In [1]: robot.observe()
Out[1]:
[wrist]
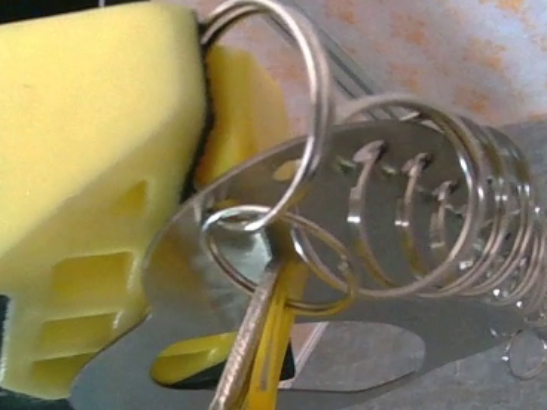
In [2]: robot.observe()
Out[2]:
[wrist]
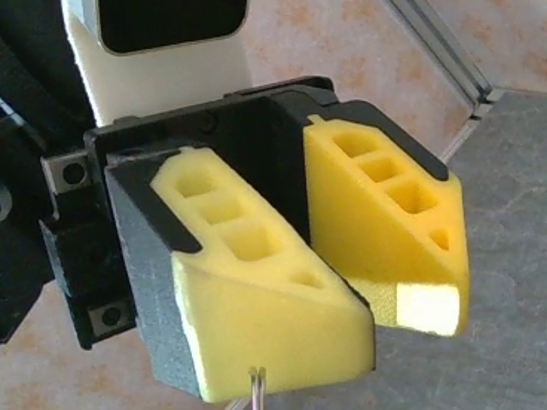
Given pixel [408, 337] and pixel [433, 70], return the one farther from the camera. pixel [433, 70]
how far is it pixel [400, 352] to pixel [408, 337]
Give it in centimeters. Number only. 1.9
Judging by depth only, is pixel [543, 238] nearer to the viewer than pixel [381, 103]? Yep
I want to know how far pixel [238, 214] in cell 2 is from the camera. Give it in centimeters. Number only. 12.6
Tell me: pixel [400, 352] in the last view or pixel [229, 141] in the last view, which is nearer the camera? pixel [229, 141] in the last view
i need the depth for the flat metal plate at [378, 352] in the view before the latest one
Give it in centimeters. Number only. 62.4
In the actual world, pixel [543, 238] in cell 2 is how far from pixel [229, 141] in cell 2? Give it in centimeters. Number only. 53.5
